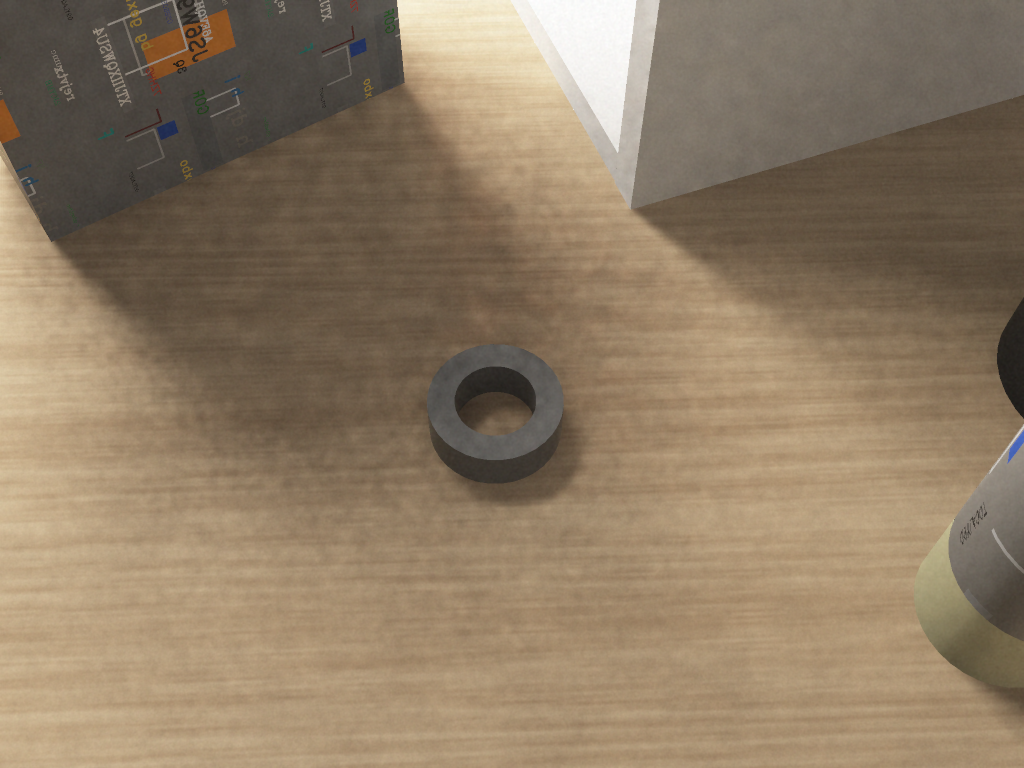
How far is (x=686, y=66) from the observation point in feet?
1.53

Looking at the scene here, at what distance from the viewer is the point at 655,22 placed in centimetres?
44.2

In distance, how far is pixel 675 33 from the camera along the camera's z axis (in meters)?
0.45

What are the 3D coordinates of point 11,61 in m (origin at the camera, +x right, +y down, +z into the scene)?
(-0.191, -0.123, 0.442)

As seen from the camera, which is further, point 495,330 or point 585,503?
point 495,330

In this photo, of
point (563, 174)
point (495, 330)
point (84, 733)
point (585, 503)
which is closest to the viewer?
point (84, 733)

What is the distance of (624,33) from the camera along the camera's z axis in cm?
56.9

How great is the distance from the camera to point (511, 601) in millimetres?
427

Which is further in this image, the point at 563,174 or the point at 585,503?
the point at 563,174

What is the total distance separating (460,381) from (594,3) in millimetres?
236

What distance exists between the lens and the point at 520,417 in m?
0.47

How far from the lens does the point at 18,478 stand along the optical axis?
45.3 cm

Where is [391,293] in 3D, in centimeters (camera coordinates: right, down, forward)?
(-5.2, -3.9, 50.3)

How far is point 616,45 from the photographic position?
1.851 feet

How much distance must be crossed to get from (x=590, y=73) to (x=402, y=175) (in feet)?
0.34

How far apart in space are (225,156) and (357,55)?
0.08m

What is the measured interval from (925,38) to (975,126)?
0.07 m

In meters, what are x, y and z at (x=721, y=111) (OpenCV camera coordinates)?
(0.090, -0.117, 0.498)

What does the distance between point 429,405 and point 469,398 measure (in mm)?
27

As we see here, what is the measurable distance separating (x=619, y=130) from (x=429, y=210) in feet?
0.31

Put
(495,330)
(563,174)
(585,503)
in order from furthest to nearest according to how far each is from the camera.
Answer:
1. (563,174)
2. (495,330)
3. (585,503)

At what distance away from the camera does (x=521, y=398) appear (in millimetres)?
473
